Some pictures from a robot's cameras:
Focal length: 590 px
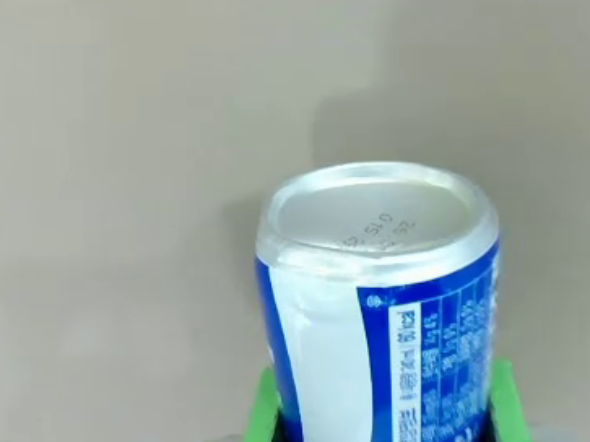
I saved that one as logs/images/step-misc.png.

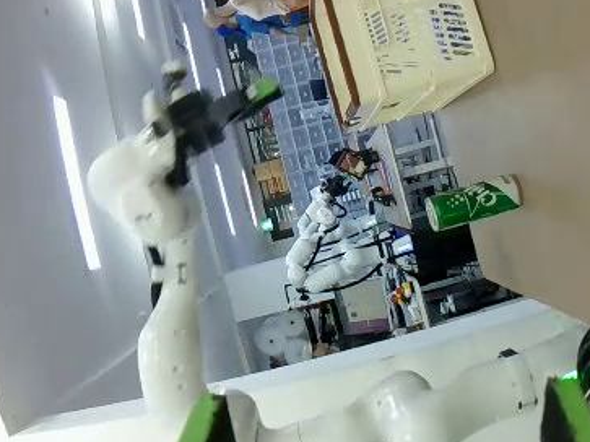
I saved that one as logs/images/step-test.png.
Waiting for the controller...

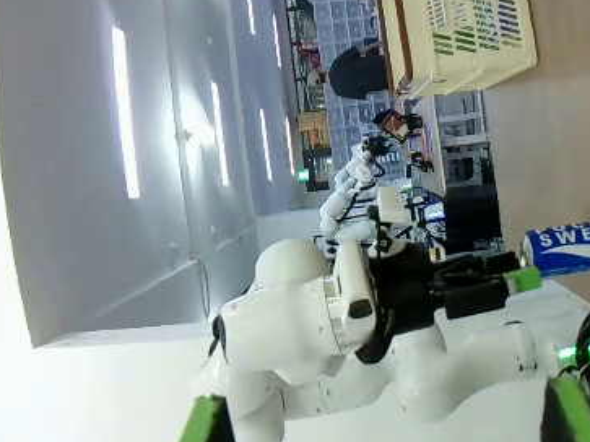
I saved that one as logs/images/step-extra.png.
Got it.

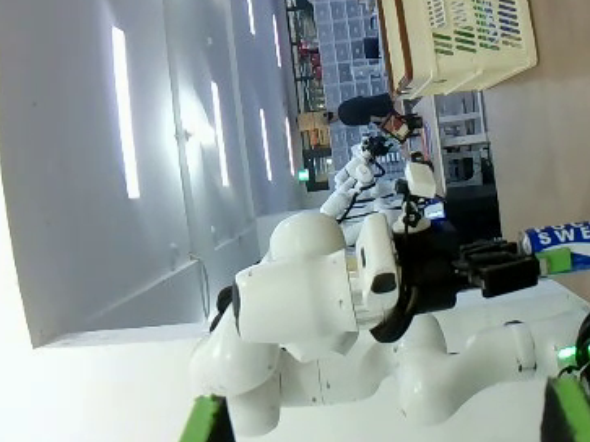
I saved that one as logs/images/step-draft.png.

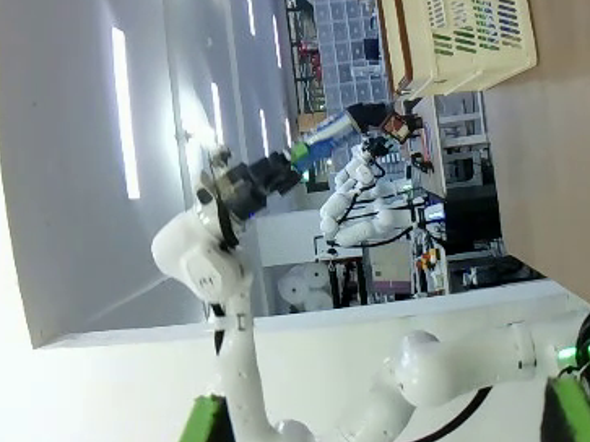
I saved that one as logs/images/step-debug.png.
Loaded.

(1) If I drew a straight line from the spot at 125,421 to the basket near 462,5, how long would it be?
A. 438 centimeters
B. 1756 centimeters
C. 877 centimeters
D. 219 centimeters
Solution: D. 219 centimeters
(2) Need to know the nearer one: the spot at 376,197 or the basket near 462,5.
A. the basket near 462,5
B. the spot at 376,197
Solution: A. the basket near 462,5
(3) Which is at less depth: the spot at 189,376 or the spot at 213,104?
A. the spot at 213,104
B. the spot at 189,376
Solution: B. the spot at 189,376
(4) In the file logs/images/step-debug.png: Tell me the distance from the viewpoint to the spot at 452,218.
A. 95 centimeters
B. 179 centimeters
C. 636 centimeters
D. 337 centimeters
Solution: D. 337 centimeters
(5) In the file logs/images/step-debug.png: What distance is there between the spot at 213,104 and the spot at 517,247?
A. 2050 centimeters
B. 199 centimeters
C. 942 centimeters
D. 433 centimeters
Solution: D. 433 centimeters
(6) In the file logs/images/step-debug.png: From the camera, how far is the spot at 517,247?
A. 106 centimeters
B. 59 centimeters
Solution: A. 106 centimeters
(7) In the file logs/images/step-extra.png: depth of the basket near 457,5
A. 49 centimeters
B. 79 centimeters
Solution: B. 79 centimeters
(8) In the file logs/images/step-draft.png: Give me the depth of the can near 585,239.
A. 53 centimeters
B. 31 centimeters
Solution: A. 53 centimeters
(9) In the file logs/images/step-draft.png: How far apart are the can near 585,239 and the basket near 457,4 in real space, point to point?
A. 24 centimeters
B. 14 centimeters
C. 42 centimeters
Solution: C. 42 centimeters
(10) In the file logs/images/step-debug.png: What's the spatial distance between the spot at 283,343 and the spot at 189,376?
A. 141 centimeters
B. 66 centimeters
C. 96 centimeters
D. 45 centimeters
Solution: D. 45 centimeters
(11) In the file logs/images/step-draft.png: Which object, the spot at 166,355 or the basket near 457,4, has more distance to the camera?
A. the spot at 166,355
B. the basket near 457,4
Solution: A. the spot at 166,355
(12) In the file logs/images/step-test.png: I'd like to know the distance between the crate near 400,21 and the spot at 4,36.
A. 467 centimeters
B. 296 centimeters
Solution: B. 296 centimeters
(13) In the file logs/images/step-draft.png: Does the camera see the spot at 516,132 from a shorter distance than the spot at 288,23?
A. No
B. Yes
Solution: B. Yes
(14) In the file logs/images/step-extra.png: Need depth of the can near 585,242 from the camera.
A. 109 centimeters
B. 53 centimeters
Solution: B. 53 centimeters
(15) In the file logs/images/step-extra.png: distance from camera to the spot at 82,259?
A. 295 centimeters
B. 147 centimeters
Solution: A. 295 centimeters
